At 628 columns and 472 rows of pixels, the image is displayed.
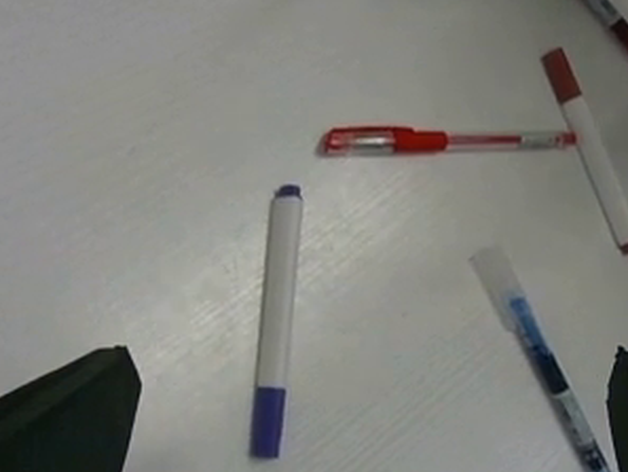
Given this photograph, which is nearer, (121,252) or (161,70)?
(121,252)

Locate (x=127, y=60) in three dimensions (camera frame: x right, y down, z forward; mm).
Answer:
(-81, -77, 379)

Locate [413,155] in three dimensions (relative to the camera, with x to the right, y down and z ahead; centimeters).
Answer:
(5.1, -4.0, 41.8)

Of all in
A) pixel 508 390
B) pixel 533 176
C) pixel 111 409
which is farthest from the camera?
pixel 533 176

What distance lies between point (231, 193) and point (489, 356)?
0.493ft

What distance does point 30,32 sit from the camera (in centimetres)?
36.7

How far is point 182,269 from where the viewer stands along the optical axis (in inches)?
14.43

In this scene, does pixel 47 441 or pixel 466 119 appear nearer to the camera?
pixel 47 441

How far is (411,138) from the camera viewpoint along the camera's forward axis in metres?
0.412

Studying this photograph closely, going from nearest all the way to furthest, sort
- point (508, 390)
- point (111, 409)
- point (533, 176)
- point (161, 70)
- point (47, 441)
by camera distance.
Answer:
point (47, 441)
point (111, 409)
point (161, 70)
point (508, 390)
point (533, 176)

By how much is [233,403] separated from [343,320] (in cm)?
6.4

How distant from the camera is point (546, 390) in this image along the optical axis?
41.6 centimetres

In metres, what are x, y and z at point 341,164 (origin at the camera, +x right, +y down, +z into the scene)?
(0.014, -0.035, 0.403)

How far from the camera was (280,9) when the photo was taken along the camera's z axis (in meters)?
0.410

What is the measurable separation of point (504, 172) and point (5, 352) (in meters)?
0.256

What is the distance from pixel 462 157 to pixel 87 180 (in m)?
0.185

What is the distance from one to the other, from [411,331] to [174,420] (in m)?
0.119

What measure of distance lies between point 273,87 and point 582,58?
191mm

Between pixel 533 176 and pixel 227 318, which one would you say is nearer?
pixel 227 318

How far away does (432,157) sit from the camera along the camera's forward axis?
42.2 cm

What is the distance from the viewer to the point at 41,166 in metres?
0.356

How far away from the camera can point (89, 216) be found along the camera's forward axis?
358 millimetres

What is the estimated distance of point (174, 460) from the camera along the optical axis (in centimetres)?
34.8
